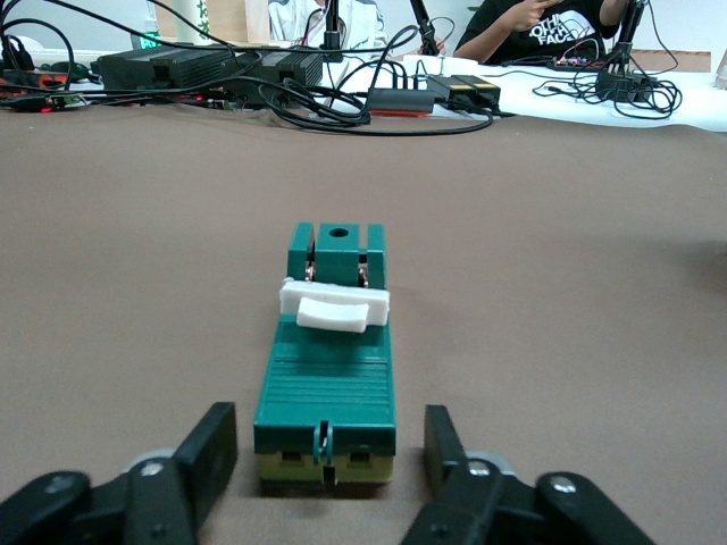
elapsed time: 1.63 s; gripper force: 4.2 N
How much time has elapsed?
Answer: The elapsed time is 1.63 s.
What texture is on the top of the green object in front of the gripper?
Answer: It has a set of parallel raised ridges running across it.
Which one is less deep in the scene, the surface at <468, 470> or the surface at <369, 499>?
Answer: Going with the surface at <468, 470>.
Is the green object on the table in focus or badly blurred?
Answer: The green object is in reasonably clear focus, with its edges easy to make out.
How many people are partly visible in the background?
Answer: Two people
